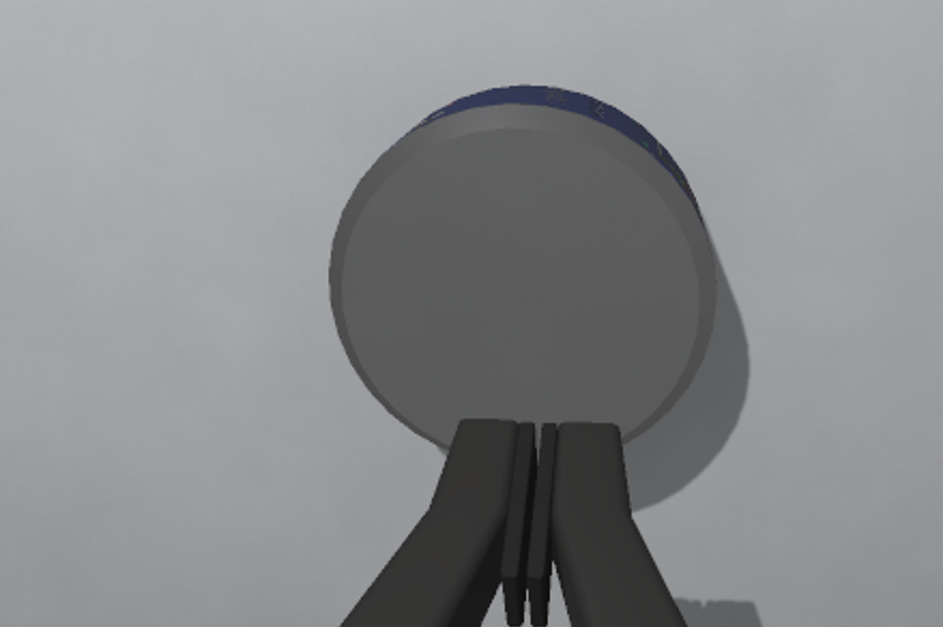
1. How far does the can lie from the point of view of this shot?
7.4in.
